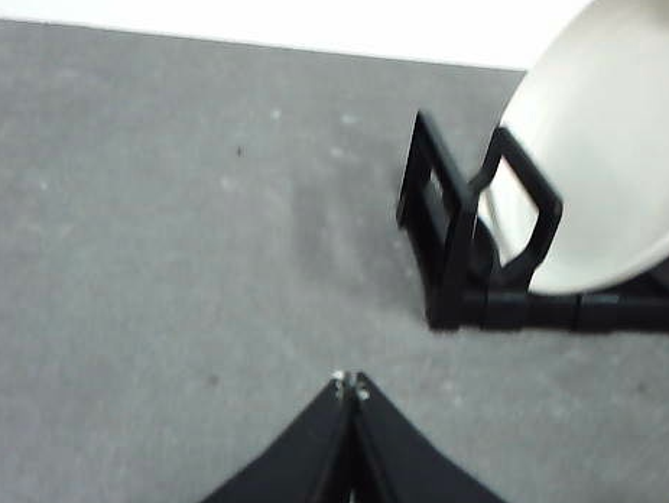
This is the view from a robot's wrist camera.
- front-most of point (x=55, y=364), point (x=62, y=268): point (x=55, y=364)
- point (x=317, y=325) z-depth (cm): 35
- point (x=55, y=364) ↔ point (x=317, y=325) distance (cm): 13
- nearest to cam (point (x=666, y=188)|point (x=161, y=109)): point (x=666, y=188)
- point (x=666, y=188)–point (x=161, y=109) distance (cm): 41
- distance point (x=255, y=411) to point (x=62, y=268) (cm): 15
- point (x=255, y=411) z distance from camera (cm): 30
